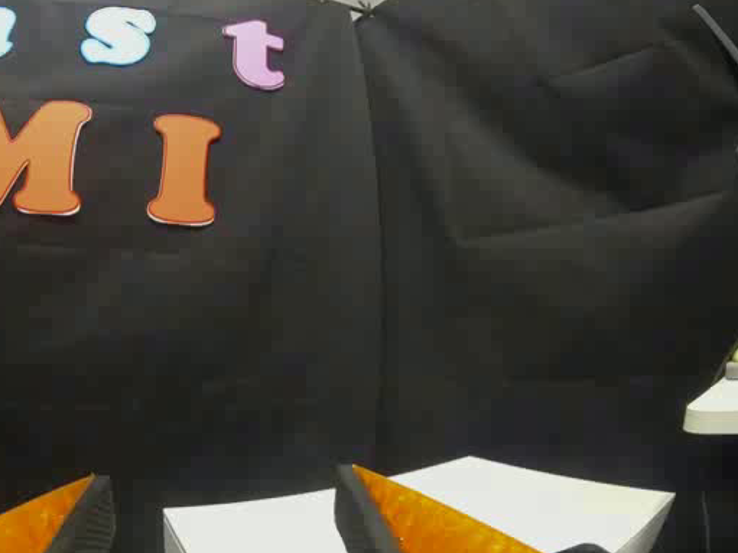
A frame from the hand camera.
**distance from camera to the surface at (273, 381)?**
Maybe 1238 mm.

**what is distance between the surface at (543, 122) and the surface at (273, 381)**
~1057 mm

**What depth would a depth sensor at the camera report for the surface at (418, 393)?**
Estimated at 1330 mm.

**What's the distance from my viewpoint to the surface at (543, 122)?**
It's 1089 mm away.

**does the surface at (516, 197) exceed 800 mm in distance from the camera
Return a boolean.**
true

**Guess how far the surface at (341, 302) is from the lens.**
Looks like 1355 mm.

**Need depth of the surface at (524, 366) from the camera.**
Around 1120 mm.

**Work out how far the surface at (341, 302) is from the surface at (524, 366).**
Looks like 553 mm.

